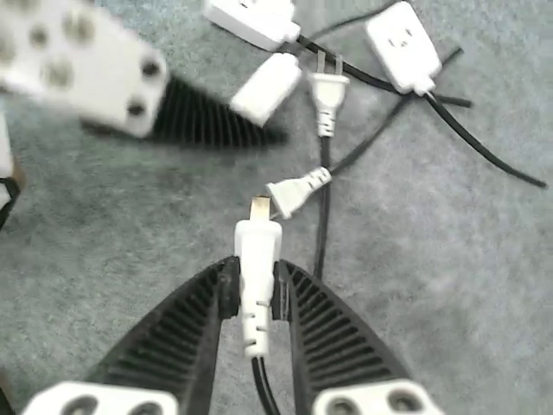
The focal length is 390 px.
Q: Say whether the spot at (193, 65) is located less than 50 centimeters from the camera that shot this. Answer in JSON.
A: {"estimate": true}
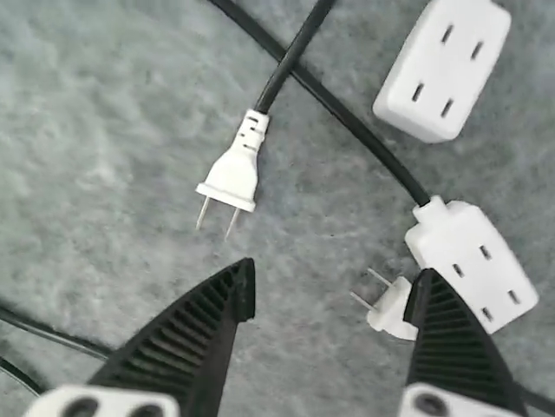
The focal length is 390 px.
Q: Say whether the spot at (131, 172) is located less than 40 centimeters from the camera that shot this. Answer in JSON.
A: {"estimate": true}
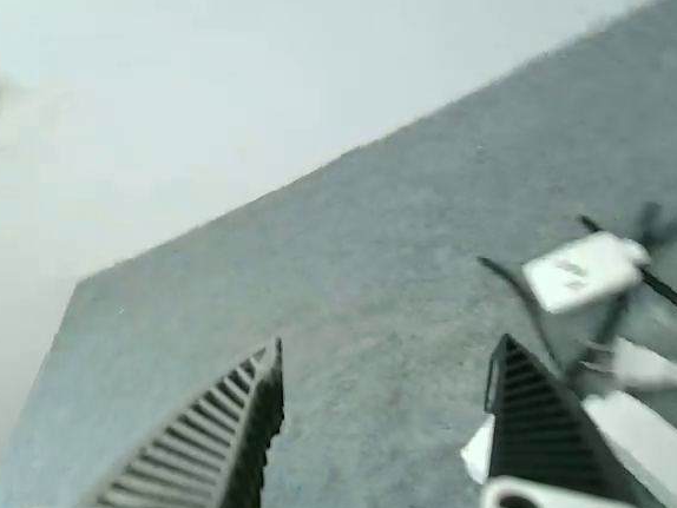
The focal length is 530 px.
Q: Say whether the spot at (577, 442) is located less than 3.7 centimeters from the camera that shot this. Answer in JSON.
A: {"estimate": false}
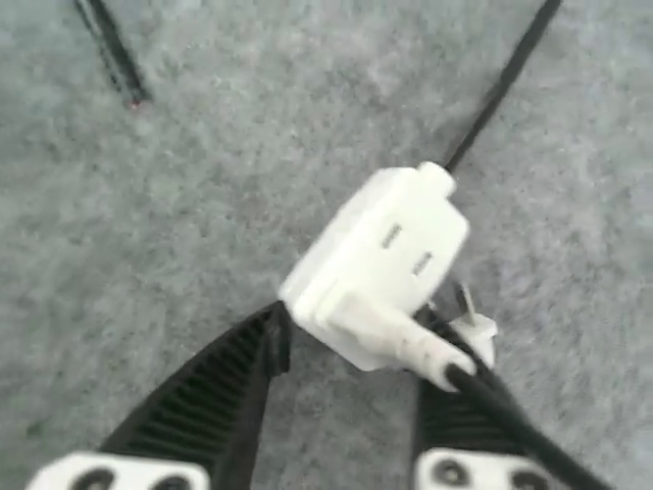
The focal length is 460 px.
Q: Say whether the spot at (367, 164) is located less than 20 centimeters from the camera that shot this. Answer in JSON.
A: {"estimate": true}
